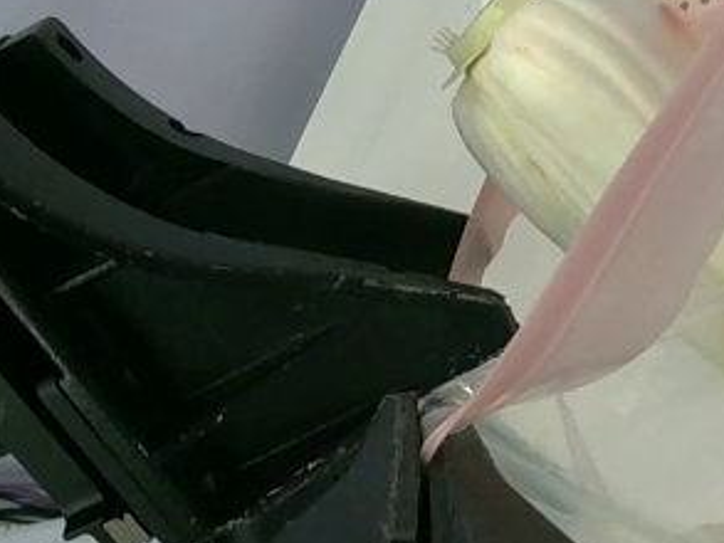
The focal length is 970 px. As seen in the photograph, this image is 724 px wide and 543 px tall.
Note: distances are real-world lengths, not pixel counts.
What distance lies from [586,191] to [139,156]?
9.9 cm

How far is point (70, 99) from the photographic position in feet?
0.73

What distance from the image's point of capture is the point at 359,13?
0.71m

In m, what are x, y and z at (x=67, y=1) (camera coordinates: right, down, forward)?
(-0.179, -0.166, 0.610)

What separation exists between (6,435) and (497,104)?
119 mm

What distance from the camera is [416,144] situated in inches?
23.68

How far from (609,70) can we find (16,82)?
0.424ft

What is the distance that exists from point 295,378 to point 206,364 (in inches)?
0.72

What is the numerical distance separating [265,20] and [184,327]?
0.53 m

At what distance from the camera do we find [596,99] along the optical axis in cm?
19.0

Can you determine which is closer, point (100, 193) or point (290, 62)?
point (100, 193)

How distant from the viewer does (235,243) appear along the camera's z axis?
193mm

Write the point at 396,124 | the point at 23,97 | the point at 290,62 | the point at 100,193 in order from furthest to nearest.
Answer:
the point at 290,62, the point at 396,124, the point at 23,97, the point at 100,193

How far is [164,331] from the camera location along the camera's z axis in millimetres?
193

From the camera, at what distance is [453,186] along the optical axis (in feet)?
1.88

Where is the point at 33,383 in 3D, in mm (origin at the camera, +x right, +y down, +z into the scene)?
(-64, 22, 192)

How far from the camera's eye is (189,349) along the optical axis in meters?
0.20

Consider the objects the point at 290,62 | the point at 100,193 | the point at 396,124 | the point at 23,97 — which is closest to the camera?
the point at 100,193

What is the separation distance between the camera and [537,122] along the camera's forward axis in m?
0.20

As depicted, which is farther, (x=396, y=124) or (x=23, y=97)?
(x=396, y=124)

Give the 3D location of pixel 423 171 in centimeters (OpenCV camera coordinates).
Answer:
(3.8, -6.1, 59.2)

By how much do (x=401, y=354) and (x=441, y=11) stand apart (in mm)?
438

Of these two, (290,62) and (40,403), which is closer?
(40,403)
